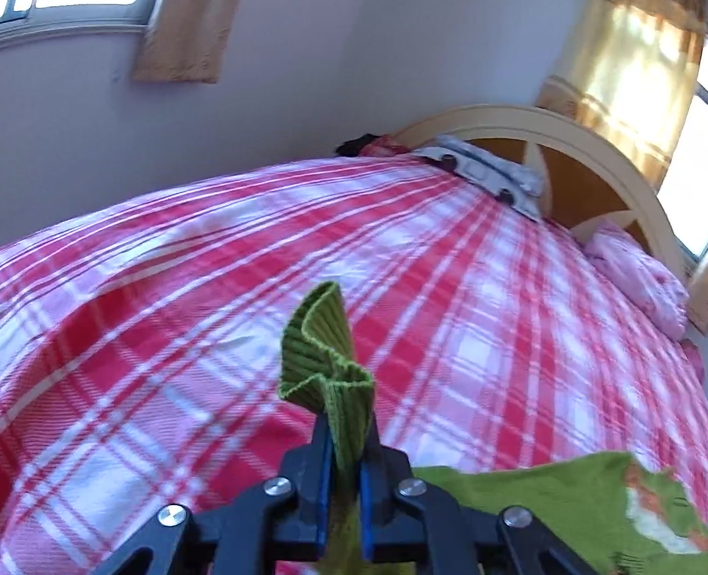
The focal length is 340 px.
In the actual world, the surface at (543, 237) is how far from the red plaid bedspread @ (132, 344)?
1.208 metres.
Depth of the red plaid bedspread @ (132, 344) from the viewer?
0.205 metres.
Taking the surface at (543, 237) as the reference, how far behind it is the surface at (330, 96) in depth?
0.728 metres.
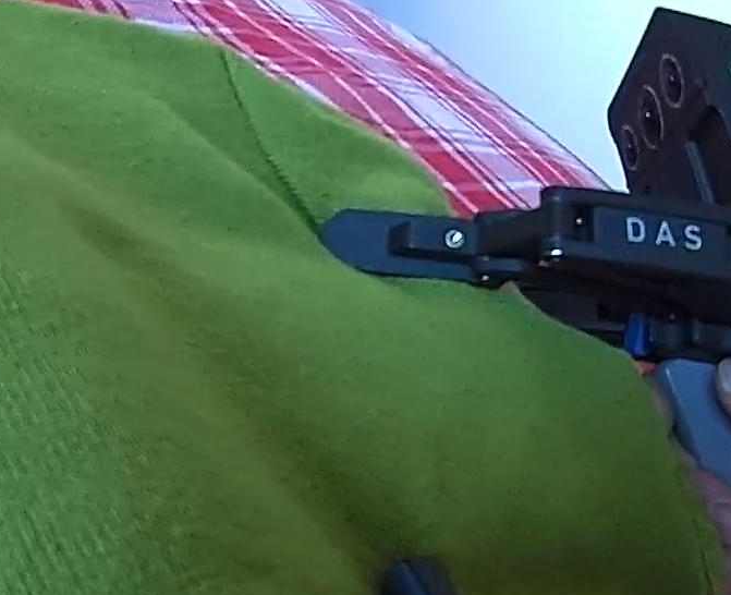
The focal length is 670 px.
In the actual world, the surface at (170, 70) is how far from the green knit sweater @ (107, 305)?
0.119 metres.
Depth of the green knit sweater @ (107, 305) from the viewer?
0.102 metres.
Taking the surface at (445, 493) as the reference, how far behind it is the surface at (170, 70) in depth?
0.062 metres.
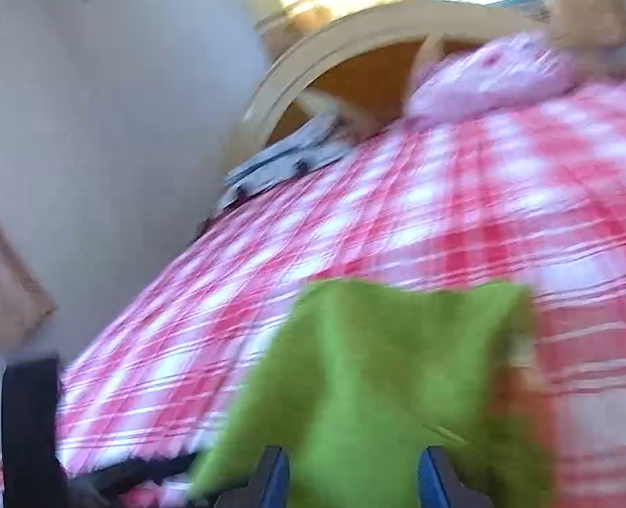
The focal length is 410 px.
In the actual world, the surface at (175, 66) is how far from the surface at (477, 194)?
1.891 metres.
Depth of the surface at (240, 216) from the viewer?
1.394 metres.
